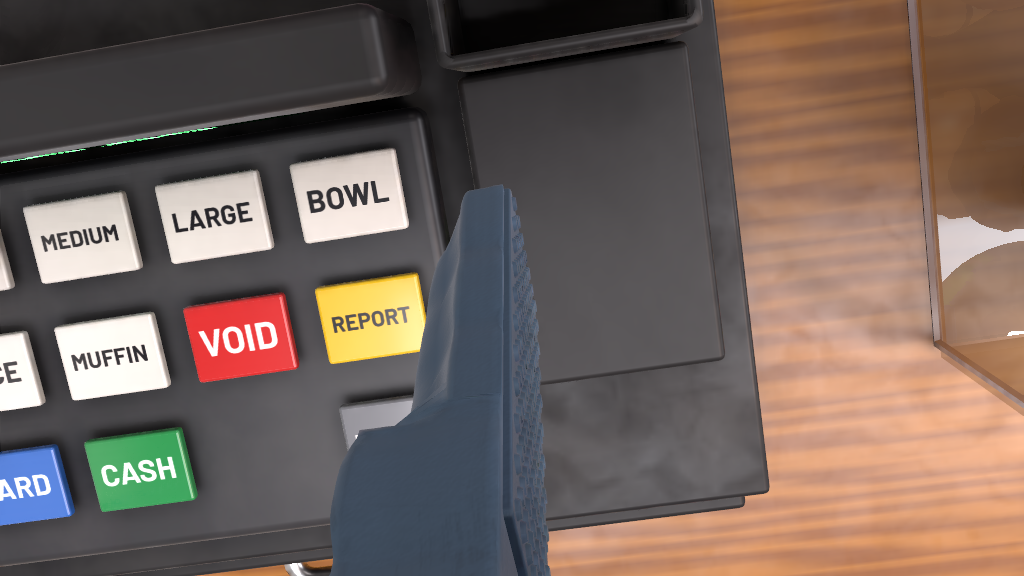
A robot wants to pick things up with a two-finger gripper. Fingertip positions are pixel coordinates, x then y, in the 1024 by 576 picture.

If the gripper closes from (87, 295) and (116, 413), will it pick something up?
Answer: Yes

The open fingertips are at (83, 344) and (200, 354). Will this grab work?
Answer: No

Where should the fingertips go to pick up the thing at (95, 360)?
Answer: [[111, 297], [131, 407]]

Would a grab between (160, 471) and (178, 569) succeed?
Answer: No

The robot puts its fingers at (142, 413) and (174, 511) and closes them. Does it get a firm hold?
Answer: Yes

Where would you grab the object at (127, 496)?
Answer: [[139, 413], [161, 513]]

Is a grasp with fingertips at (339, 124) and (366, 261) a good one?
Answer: Yes

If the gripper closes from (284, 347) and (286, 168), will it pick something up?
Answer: No

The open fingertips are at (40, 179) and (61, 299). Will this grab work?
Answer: Yes

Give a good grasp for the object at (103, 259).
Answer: [[67, 175], [110, 293]]

